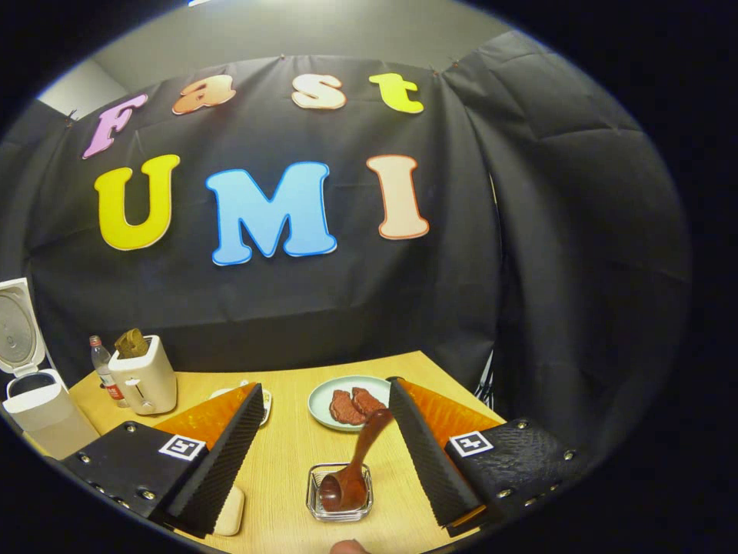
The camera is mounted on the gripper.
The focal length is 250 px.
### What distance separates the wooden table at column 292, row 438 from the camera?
About 35.3cm

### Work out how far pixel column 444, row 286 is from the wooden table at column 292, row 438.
About 64.6cm

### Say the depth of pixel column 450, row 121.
About 73.8cm

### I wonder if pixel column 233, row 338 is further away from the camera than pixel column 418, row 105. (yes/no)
No

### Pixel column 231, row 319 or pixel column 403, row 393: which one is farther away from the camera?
Pixel column 231, row 319

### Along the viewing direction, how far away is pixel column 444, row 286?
About 77.3cm

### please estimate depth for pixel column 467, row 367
About 76.4cm

